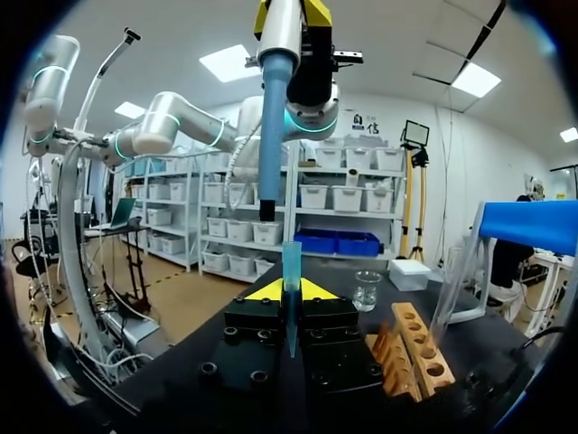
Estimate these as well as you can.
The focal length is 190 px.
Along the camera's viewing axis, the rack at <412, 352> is 14 cm out.
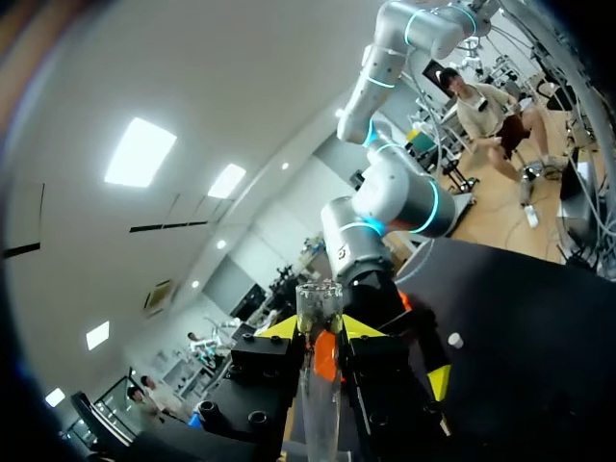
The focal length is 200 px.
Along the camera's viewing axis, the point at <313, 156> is 506 cm out.
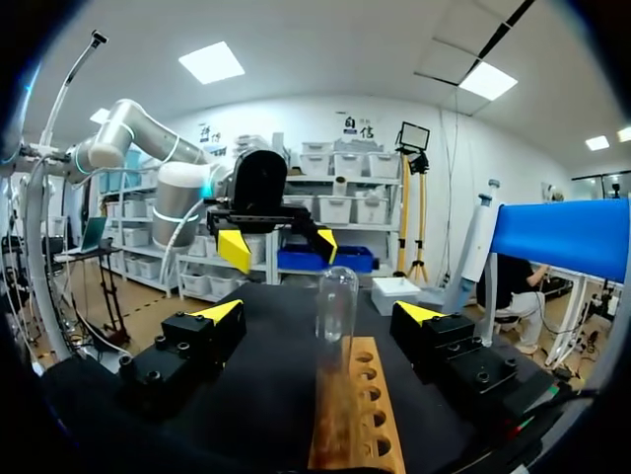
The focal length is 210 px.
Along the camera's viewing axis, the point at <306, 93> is 230 cm out.
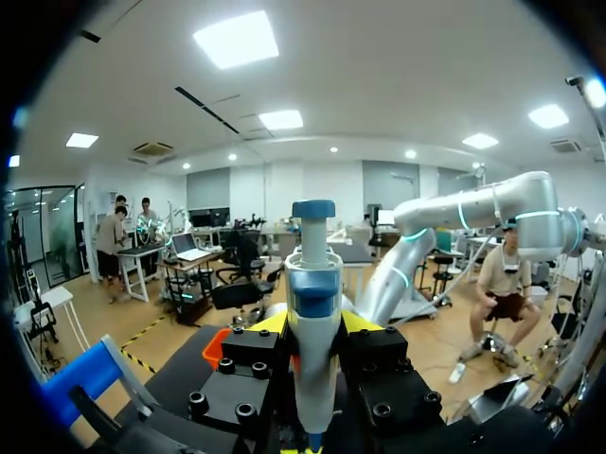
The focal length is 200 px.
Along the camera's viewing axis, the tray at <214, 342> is 49 cm out.
